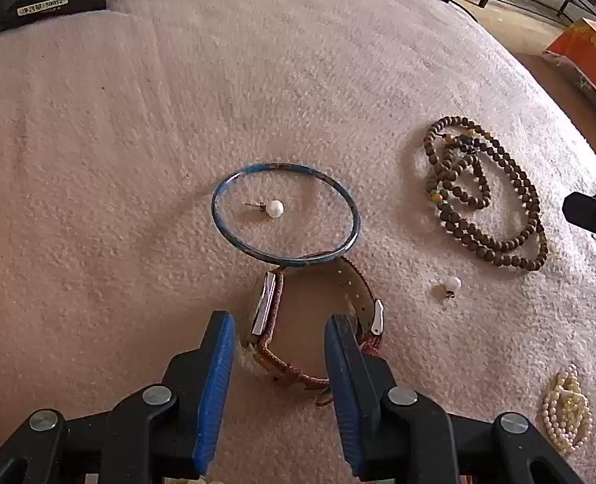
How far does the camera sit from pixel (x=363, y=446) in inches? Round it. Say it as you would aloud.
three inches
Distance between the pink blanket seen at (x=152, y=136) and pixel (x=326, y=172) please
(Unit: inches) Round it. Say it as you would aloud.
four inches
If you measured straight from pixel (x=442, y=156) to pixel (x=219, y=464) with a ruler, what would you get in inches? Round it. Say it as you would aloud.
nine inches
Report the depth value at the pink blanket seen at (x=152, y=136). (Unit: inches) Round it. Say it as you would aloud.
eight inches
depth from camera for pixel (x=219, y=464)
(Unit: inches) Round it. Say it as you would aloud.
five inches
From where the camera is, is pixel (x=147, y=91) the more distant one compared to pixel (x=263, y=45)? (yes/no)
no
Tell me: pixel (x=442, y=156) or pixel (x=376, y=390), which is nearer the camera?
pixel (x=376, y=390)
